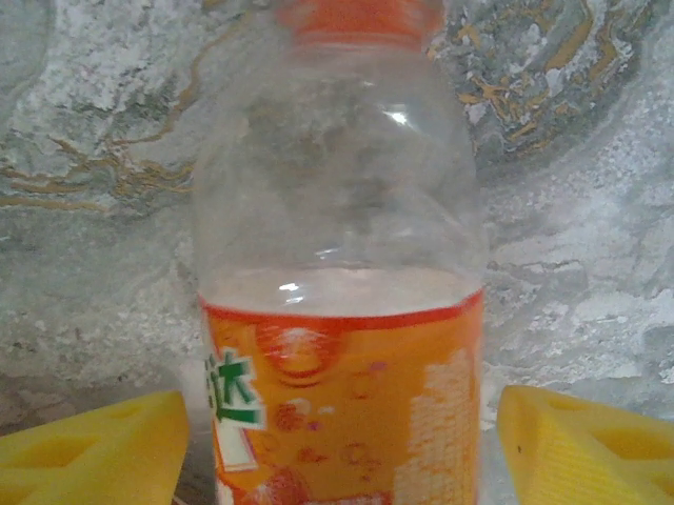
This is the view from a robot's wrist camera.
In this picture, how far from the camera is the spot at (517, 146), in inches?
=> 4.1 inches
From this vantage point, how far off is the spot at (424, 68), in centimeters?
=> 10.0 centimeters
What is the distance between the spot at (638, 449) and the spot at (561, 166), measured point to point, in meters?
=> 0.067 meters
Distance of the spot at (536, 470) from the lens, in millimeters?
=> 77 millimeters
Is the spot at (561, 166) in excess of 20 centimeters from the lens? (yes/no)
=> No
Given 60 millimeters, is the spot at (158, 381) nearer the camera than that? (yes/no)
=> No
